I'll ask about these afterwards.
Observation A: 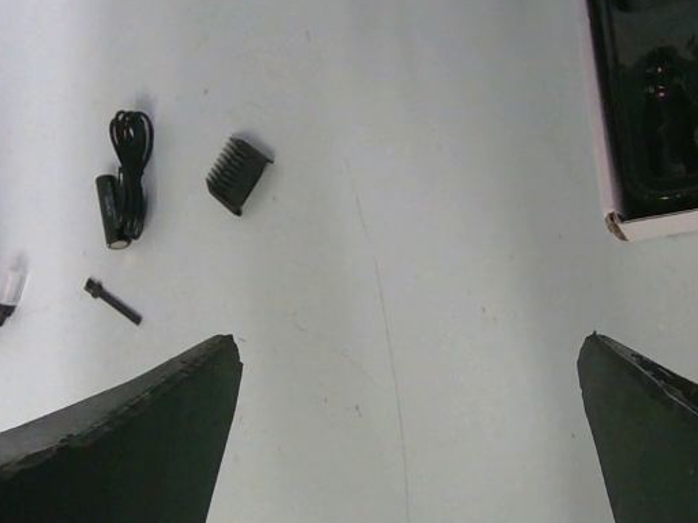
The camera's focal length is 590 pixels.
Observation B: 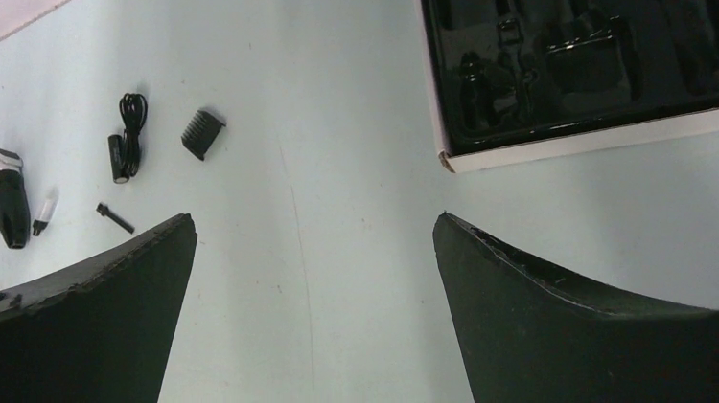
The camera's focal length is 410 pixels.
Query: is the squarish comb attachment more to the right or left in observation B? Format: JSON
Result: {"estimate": "left"}
